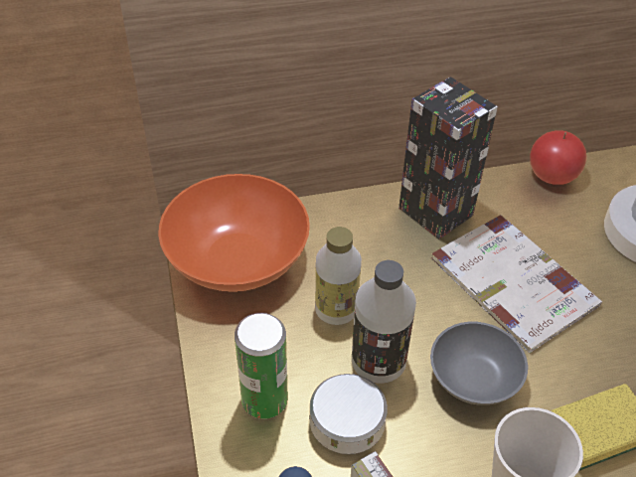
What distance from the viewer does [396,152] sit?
1536 millimetres

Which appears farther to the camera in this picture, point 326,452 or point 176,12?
point 176,12

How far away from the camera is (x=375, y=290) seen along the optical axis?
0.864 m

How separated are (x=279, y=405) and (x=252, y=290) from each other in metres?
0.184

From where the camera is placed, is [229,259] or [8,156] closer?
[229,259]

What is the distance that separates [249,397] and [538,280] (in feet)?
1.328

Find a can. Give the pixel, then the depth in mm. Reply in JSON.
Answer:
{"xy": [262, 365], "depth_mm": 834}

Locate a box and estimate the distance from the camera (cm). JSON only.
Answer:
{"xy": [445, 155], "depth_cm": 100.2}

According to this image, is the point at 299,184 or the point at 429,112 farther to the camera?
the point at 299,184

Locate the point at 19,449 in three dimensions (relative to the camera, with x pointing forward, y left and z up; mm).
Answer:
(1685, 613, -434)

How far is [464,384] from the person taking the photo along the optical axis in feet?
3.113

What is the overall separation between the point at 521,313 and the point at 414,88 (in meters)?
0.556

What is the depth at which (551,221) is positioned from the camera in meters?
1.129

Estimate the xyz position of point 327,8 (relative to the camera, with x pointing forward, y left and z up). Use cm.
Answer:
(127.2, -1.5, 35.6)

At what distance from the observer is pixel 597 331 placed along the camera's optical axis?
100.6 centimetres

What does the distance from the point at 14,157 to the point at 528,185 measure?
5.217 feet

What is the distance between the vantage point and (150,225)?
210.8 cm

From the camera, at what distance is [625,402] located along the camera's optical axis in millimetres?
910

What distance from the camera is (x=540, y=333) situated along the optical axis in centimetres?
99.0
